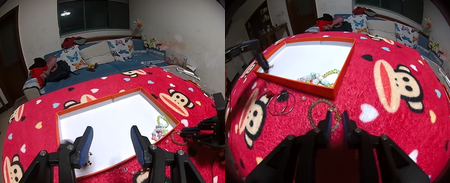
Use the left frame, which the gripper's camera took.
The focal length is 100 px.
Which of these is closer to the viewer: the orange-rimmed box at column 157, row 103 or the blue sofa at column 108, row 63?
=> orange-rimmed box
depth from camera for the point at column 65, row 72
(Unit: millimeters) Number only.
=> 1202
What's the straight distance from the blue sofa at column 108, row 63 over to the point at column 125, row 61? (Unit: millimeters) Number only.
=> 312
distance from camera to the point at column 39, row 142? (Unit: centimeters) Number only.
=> 19.1
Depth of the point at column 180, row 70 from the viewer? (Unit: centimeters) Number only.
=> 59.4
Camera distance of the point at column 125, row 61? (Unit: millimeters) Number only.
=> 1711
